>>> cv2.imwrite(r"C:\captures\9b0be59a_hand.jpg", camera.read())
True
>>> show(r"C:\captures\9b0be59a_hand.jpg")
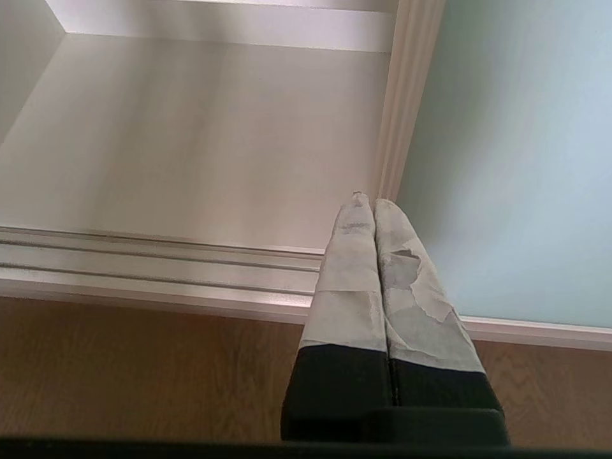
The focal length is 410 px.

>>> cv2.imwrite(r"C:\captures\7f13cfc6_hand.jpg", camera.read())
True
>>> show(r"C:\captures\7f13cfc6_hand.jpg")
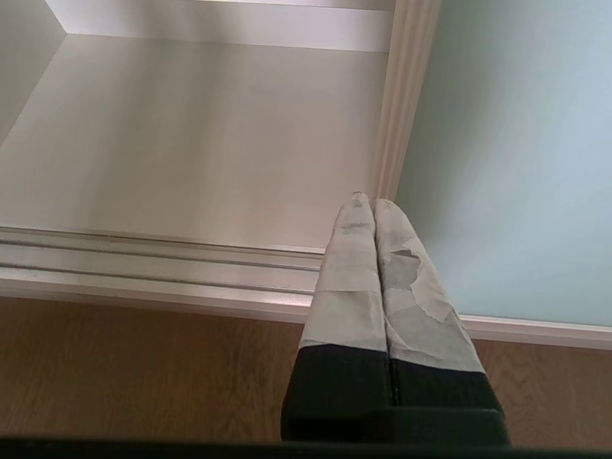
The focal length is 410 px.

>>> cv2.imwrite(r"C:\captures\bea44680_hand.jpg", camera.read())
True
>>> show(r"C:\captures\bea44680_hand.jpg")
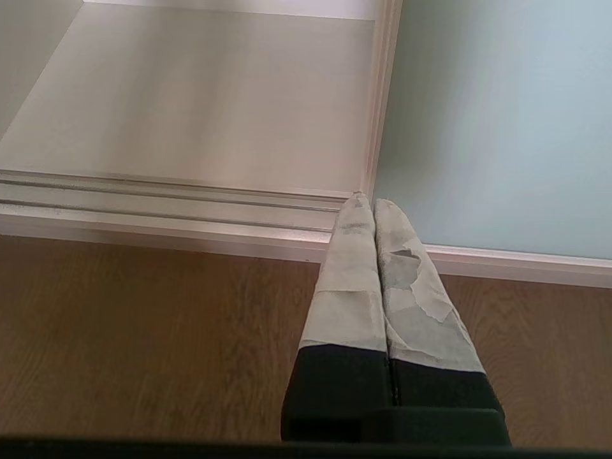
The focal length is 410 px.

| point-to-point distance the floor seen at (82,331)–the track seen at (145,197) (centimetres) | 24.6 |
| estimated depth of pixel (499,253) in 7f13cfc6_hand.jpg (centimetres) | 40.6 |
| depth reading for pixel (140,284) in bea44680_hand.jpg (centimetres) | 73.9 |
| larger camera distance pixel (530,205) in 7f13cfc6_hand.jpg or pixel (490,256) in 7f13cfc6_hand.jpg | pixel (490,256) in 7f13cfc6_hand.jpg |
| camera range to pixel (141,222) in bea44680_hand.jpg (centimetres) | 71.5 |
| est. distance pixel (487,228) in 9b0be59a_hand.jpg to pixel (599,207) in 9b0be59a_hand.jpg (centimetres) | 8.9 |
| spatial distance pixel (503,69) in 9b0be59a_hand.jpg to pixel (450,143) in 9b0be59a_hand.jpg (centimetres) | 6.3 |
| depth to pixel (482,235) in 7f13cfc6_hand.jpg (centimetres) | 37.6 |
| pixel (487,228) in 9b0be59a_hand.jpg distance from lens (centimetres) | 36.1 |
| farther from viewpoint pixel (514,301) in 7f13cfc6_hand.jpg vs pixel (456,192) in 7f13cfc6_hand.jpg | pixel (514,301) in 7f13cfc6_hand.jpg |
